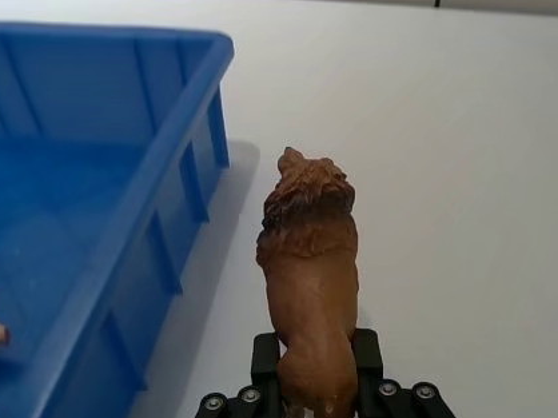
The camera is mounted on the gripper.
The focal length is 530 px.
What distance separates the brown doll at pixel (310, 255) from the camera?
Its depth is about 6.4 inches.

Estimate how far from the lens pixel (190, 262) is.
Somewhere near 9.9 inches.

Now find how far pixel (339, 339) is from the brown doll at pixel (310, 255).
About 1.0 inches, straight-line.

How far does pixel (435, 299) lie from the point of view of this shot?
9.1 inches, roughly.

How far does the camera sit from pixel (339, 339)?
I'd say 6.1 inches.

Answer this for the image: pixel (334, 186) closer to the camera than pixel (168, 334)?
Yes.

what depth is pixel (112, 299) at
Approximately 6.3 inches.

